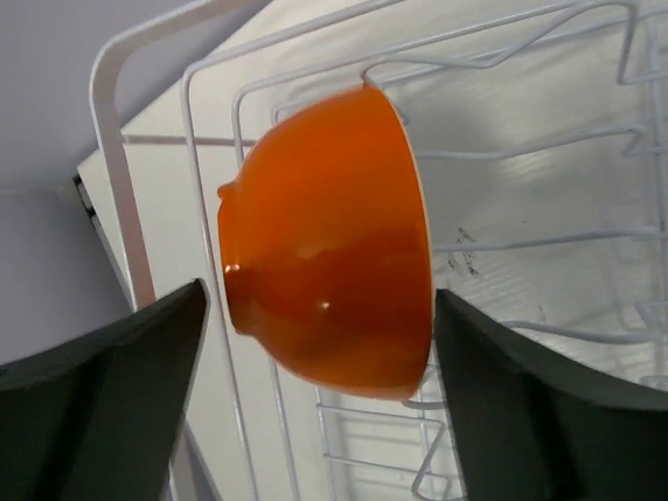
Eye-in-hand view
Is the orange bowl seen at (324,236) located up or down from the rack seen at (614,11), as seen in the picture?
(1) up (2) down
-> 2
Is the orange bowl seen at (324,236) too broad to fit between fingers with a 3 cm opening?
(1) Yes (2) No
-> 1
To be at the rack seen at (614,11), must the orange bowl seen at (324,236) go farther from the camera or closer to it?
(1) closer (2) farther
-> 2
